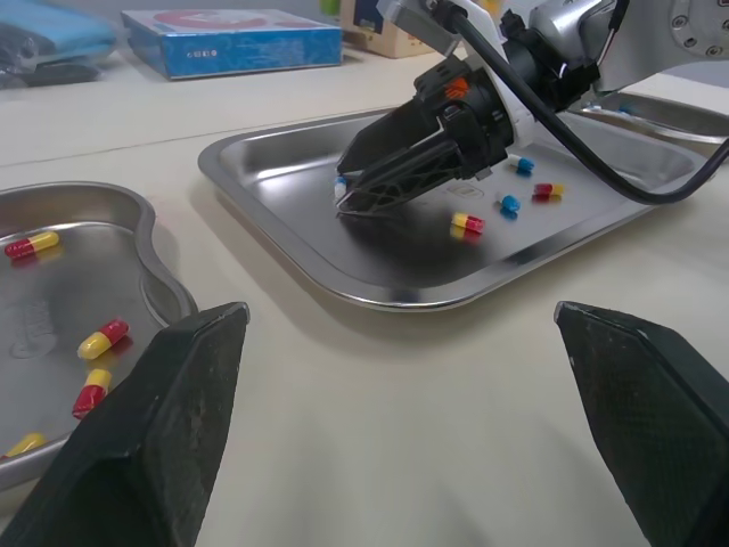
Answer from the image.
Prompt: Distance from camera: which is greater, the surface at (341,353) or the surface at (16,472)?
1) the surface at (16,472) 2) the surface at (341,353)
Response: 2) the surface at (341,353)

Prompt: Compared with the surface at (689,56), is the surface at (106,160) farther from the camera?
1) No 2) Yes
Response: 2) Yes

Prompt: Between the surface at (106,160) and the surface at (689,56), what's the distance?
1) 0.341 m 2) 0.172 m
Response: 1) 0.341 m

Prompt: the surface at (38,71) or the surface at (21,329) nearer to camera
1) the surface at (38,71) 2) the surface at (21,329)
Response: 2) the surface at (21,329)

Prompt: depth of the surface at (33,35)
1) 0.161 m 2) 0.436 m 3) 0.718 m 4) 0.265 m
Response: 2) 0.436 m

